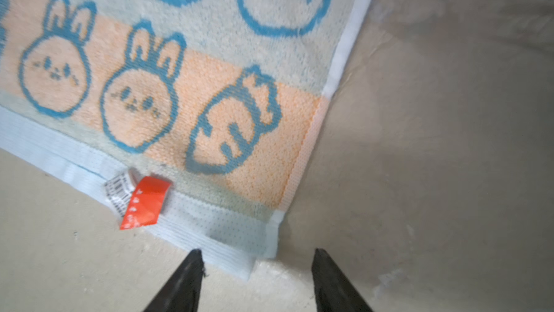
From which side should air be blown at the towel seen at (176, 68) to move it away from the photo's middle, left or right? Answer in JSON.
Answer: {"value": "right"}
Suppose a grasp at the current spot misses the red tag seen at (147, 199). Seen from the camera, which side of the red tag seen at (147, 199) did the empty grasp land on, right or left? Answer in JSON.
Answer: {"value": "right"}
